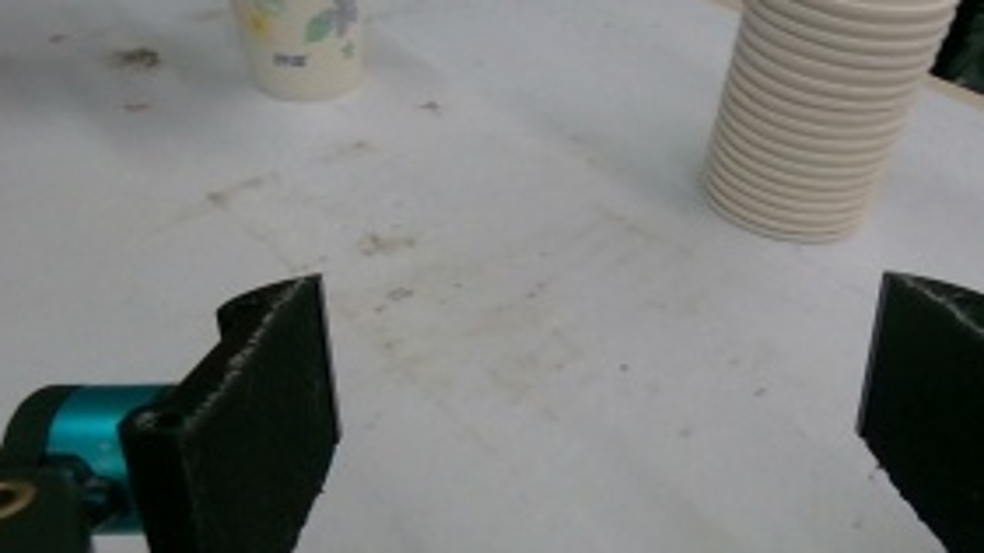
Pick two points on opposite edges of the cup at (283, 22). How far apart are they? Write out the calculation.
Real size ≈ 5.4 cm
Edges: (239, 22), (358, 22)
Size in pixels = 358 − 239 = 119 px
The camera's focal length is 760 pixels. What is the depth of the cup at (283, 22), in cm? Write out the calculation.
Depth = focal length × real size ÷ size in pixels = 760 × 5.4 ÷ 119 = 34.5 cm
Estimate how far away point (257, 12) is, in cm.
33.9
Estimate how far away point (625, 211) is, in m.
0.317
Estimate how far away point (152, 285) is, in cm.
26.4
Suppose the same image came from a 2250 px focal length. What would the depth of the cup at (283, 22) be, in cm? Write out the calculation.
Depth = focal length × real size ÷ size in pixels = 2250 × 5.4 ÷ 119 = 102.1 cm
